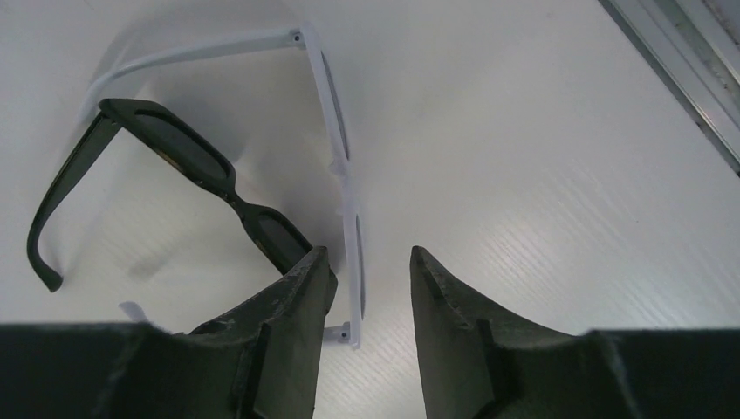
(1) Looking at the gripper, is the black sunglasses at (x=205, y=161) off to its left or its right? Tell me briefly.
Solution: From what I can see, left.
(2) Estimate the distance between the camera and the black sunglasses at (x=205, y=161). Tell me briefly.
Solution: That's 18.4 cm.
